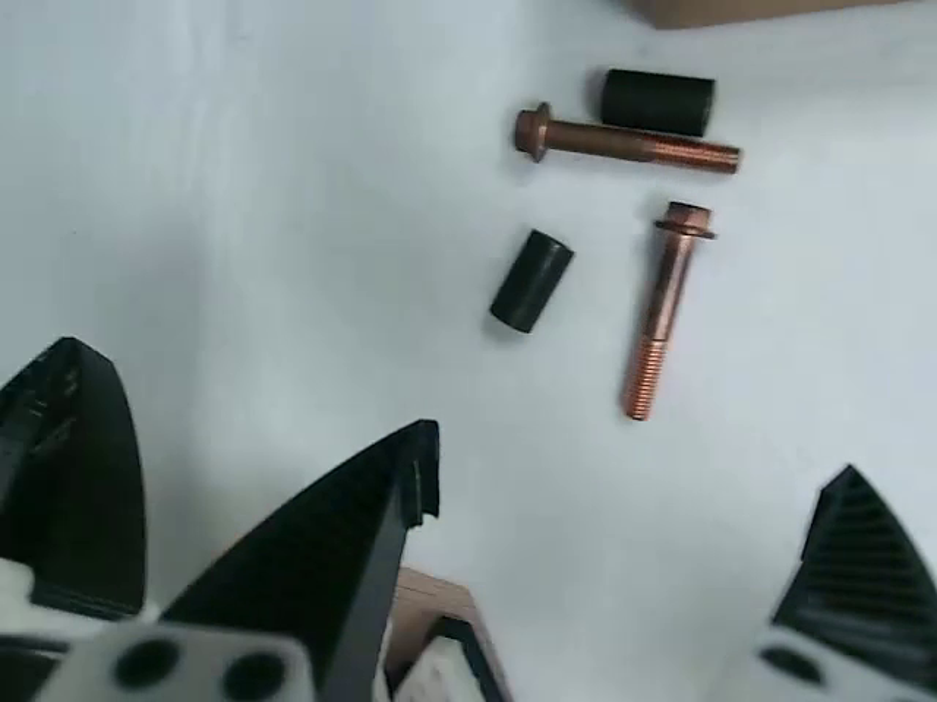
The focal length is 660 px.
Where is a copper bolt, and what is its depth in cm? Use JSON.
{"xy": [628, 142], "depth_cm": 21.7}
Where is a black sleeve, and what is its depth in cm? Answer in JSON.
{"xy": [658, 100], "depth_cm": 20.7}
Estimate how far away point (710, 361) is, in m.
0.223
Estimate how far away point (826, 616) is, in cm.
8.0
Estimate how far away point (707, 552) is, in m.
0.229
